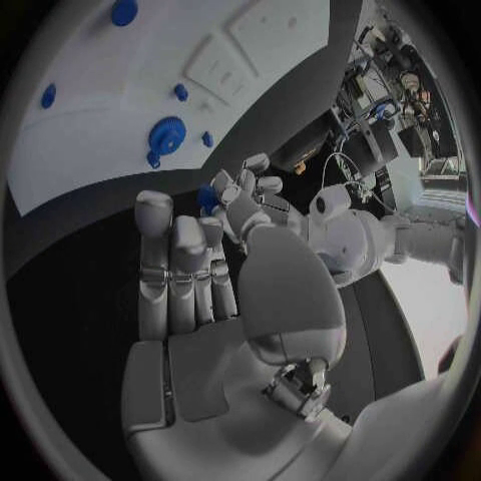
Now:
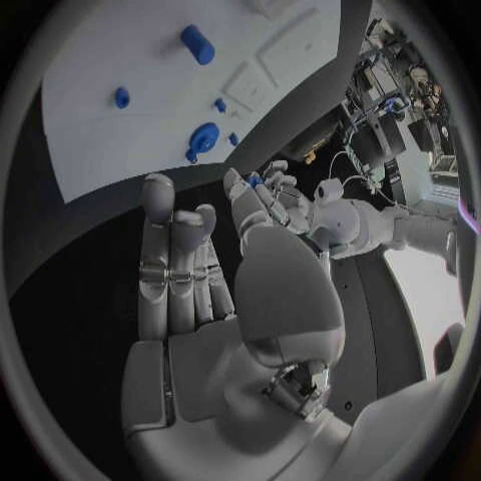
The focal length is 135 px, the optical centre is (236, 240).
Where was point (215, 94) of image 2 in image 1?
[174, 78]
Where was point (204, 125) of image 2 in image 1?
[165, 120]
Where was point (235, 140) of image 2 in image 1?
[210, 141]
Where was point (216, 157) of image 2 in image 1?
[186, 162]
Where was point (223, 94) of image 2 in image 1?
[185, 78]
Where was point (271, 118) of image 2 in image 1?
[253, 117]
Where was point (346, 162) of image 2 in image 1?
[337, 172]
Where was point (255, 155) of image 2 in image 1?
[238, 162]
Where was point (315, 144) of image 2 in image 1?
[305, 154]
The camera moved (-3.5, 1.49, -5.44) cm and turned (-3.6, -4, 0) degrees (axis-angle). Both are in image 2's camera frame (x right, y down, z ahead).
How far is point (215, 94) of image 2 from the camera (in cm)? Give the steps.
Same point in image 1: (174, 78)
Lens distortion: too large to triangulate
Estimated depth: about 15.2 cm
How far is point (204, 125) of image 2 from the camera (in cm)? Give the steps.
Same point in image 1: (165, 120)
Lens distortion: too large to triangulate
Estimated depth: about 19.6 cm
